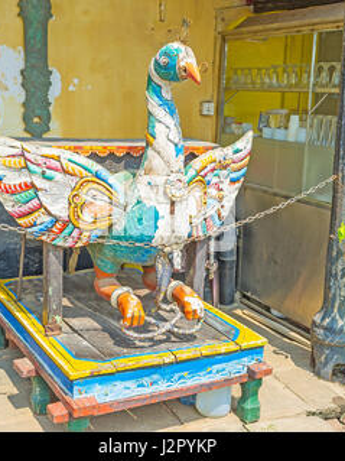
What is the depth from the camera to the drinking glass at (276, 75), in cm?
575.8
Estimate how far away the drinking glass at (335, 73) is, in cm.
517.4
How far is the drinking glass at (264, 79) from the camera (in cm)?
584.8
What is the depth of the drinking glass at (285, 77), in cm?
567.6
